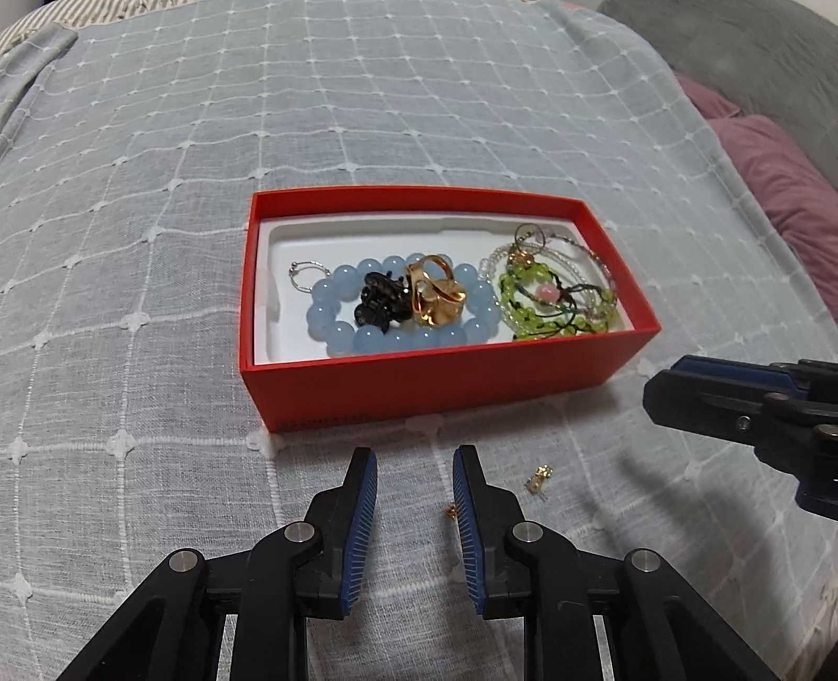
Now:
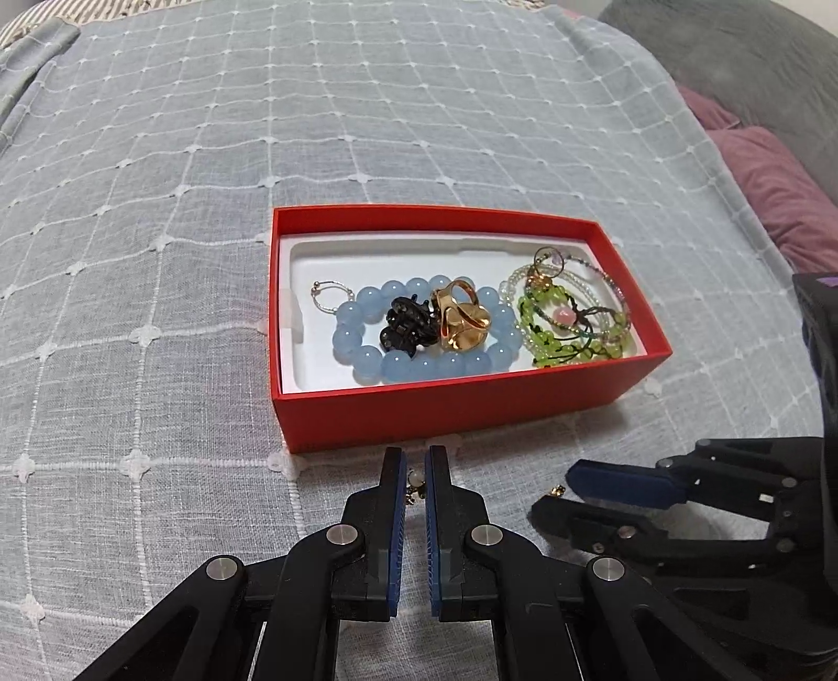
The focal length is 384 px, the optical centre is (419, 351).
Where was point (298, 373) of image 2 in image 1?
[271, 349]
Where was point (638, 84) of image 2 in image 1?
[635, 72]
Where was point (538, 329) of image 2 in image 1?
[518, 305]
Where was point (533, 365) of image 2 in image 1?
[511, 340]
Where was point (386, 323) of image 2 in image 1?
[360, 300]
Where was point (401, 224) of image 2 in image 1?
[380, 205]
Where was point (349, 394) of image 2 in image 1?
[318, 365]
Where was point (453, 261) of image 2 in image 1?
[433, 240]
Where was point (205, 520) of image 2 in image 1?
[183, 497]
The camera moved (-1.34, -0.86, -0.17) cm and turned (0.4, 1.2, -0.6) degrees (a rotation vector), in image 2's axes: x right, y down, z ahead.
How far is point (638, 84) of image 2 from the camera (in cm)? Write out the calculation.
In image 1: (635, 72)
Lens distortion: too large to triangulate
Estimated depth ≈ 48.3 cm
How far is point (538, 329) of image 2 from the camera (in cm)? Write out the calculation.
In image 1: (518, 305)
Lens distortion: small
With the camera's turn undone = (518, 305) rotated by (-0.4, -1.2, 0.6) degrees = (510, 309)
Parallax in x = 510 - 538 = -28 px
Pixels from centre = 510 - 419 = 91 px
Depth = (focal length * move right - pixels from centre * move ahead) / parallax = (384 * (-1.34) - 91 * (-0.17)) / (-28) = (-514.56 - (-15.47)) / (-28) = -499.09 / (-28) = 17.8 cm
